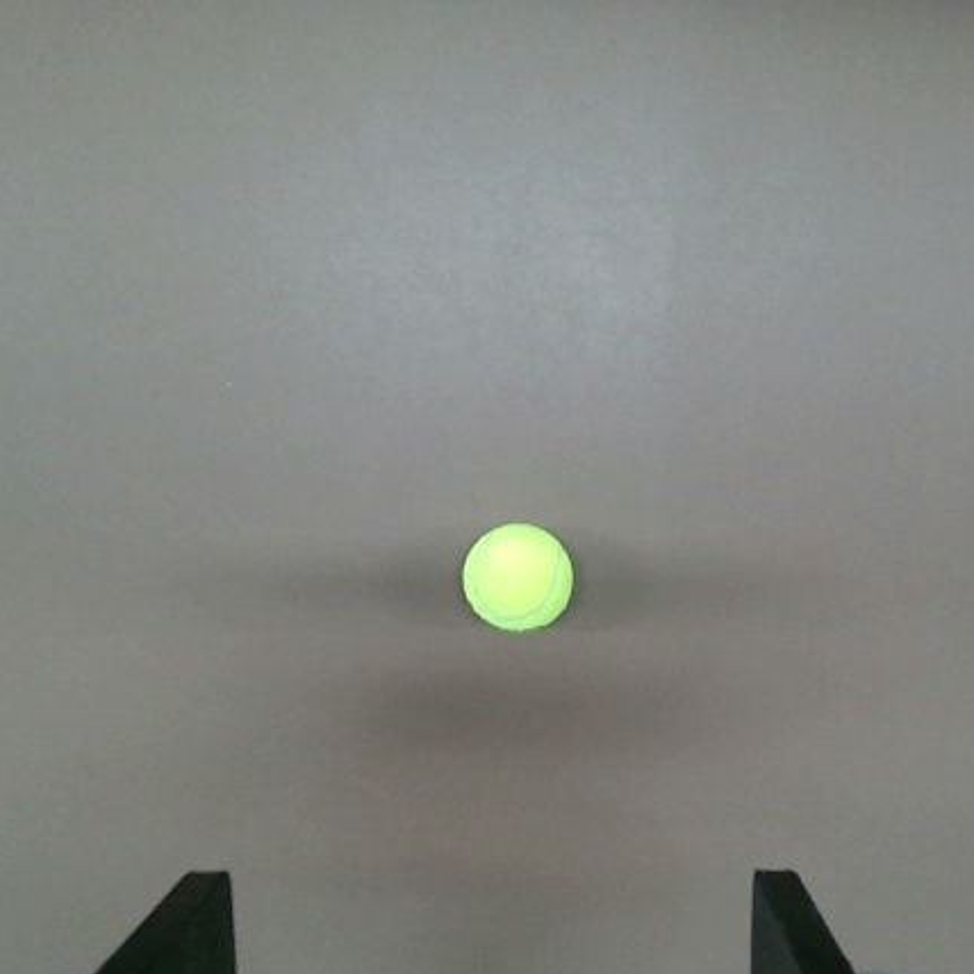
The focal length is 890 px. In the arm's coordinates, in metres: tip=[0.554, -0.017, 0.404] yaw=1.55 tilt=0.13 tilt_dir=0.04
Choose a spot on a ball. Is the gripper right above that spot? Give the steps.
Ball: pixel (515, 570)
Spot straight below the gripper: (527, 535)
Offset right in the image ≈ -0.007 m
Offset up in the image ≈ -0.018 m
Image right, in the arm's axes = (cos(yaw), sin(yaw)) = (cos(1.55), sin(1.55)) = (0.021, 1.000)
Image up, in the arm's axes = (-sin(yaw), cos(yaw)) = (-1.000, 0.021)
Move = offset right · image right + offset up · image up = -0.007 · (0.021, 1.000) + (-0.018) · (-1.000, 0.021) = (0.018, -0.007) m
Goal = tip + move = (0.554, -0.017) + (0.018, -0.007) = (0.572, -0.024) m
Distance to move = √(0.018² + (-0.007)²) = 0.019 m
Lined up (within 0.02 m)? 0.019 < 0.02, so yes
